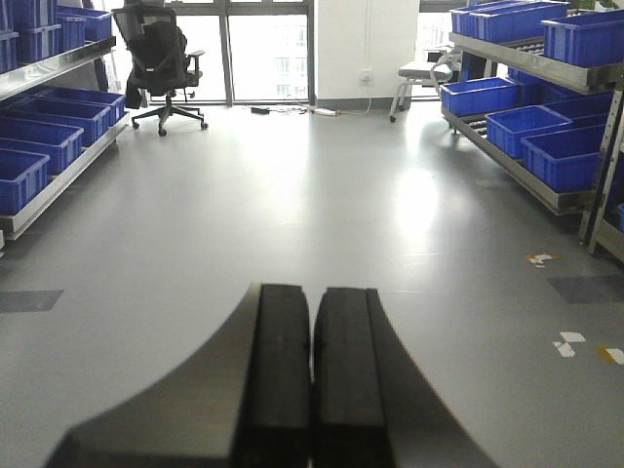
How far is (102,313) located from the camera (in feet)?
5.677

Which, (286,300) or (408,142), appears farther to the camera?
(408,142)

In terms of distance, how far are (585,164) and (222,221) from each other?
5.509 ft

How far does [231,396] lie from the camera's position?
0.239 feet

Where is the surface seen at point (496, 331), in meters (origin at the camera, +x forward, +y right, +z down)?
(1.634, 0.658, 0.403)

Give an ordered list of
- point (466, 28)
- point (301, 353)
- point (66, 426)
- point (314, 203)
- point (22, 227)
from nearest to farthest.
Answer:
point (301, 353) < point (66, 426) < point (22, 227) < point (314, 203) < point (466, 28)

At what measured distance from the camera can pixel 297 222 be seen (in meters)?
2.408

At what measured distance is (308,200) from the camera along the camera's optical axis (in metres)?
2.673

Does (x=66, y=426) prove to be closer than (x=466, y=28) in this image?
Yes

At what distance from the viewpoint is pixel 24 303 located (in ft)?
5.857

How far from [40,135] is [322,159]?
1.704 metres

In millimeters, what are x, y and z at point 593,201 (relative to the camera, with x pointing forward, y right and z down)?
(2081, 1249, -47)

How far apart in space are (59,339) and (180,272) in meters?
0.514

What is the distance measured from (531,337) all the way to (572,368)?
0.155 meters

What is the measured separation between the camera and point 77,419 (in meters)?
1.293

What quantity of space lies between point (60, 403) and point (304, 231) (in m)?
1.269

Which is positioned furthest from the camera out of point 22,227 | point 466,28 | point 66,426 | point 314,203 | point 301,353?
point 466,28

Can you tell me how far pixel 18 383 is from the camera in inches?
56.13

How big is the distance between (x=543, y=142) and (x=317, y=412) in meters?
2.621

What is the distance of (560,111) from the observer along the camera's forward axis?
284.9cm

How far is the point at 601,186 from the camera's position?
6.664ft

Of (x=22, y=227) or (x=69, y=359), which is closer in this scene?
(x=69, y=359)

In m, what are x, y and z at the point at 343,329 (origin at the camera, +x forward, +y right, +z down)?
(0.096, 0.008, 0.023)
